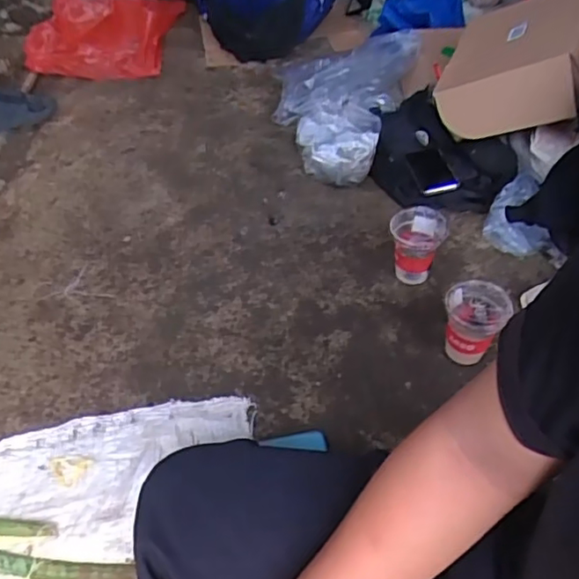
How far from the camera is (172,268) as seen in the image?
3.503 feet

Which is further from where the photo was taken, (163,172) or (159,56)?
(159,56)

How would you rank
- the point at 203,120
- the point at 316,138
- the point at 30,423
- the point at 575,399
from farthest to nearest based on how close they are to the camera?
the point at 203,120 → the point at 316,138 → the point at 30,423 → the point at 575,399

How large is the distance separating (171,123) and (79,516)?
0.972 meters

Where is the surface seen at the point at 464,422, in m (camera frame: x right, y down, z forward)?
(0.122, 0.093, 0.409)

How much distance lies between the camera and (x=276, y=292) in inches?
40.16

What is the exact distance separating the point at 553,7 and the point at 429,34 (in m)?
0.361

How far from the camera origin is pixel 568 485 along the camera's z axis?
1.148 ft

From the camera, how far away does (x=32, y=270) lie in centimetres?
108.4

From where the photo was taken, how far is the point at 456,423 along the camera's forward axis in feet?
1.358

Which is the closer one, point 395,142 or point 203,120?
point 395,142

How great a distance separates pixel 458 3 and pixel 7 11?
1.306m

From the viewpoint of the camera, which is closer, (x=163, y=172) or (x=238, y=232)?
(x=238, y=232)

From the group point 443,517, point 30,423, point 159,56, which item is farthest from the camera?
point 159,56

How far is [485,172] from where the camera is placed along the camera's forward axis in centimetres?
117.2

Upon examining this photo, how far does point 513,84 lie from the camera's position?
42.15 inches

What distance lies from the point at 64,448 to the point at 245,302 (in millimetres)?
364

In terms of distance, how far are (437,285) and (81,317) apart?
620 mm

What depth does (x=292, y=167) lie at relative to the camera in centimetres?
130.8

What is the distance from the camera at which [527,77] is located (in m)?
1.058

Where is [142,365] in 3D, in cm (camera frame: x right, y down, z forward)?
(-22.8, 11.8, 91.0)

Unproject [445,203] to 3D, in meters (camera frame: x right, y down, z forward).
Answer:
(0.312, -0.171, 1.174)

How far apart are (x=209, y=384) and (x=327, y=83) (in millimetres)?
812
